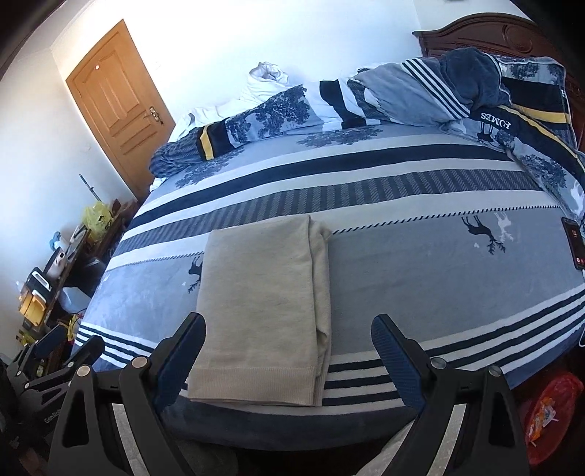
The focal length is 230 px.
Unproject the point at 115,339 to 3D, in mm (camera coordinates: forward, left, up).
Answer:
(420, 447, -224)

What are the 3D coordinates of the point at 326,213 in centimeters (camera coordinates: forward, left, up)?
(48.1, -8.1, 8.6)

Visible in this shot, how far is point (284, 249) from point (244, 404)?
0.262m

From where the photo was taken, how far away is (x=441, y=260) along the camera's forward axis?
0.321 meters

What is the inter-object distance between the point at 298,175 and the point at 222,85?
1573mm

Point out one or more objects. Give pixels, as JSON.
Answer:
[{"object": "phone", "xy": [574, 247]}]

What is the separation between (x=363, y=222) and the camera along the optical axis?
1.413 feet

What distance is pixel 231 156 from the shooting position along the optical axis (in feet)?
3.017

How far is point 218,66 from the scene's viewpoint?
51.66 inches

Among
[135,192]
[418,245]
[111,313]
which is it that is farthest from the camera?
[135,192]

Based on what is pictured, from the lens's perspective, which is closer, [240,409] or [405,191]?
[240,409]

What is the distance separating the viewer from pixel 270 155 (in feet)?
2.575

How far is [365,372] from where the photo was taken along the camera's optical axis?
257 millimetres

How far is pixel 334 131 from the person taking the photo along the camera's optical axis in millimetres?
776

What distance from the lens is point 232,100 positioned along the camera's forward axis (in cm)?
118.2

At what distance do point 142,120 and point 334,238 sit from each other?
231.7cm

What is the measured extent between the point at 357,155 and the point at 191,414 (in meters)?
0.748

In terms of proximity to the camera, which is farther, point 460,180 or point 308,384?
point 460,180
